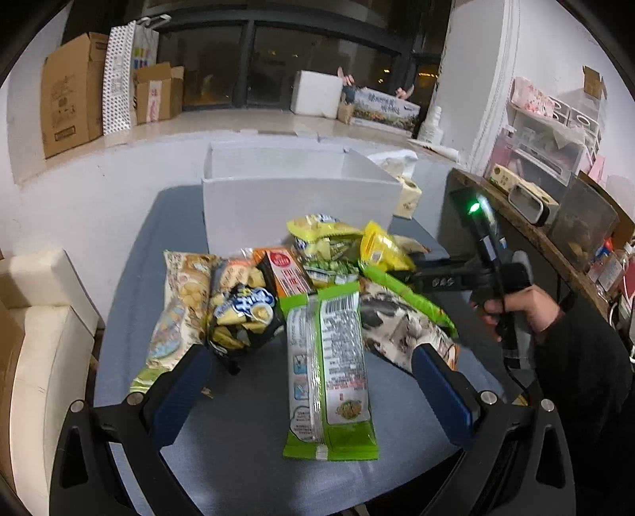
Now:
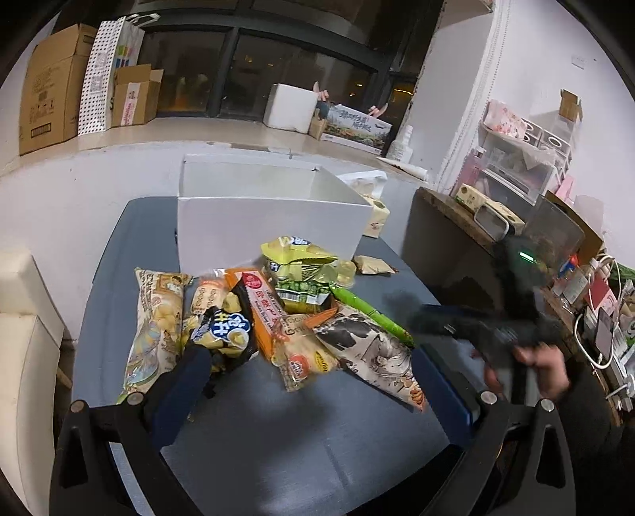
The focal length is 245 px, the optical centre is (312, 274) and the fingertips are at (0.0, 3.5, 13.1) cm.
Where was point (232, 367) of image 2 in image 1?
[258, 344]
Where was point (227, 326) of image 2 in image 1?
[250, 301]
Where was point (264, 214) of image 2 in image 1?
[291, 194]
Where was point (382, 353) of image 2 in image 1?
[411, 333]
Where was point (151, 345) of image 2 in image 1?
[175, 321]
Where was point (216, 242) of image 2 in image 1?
[244, 223]
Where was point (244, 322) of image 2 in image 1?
[268, 297]
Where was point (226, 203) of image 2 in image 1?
[252, 184]
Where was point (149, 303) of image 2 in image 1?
[176, 281]
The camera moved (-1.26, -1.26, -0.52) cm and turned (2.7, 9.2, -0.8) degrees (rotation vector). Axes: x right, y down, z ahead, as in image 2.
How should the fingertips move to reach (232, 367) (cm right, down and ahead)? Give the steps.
In image 1: (258, 344)
Lens distortion: too large to triangulate
Depth by eye ≈ 20.4 cm
Right of the camera ≈ -7.3 cm
Down from the camera ≈ 8.5 cm
Offset = (right, down, depth) - fingertips = (-7.3, 8.5, 20.4) - (0.0, 3.5, 13.1) = (-7.3, 5.0, 7.3) cm
Between the fingers? no
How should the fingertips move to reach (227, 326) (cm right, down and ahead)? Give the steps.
In image 1: (250, 301)
Lens distortion: too large to triangulate
Depth by eye ≈ 19.9 cm
Right of the camera ≈ -7.4 cm
Down from the camera ≈ 4.5 cm
Offset = (right, down, depth) - fingertips = (-7.4, 4.5, 19.9) - (0.0, 3.5, 13.1) = (-7.4, 1.0, 6.8) cm
Between the fingers? no
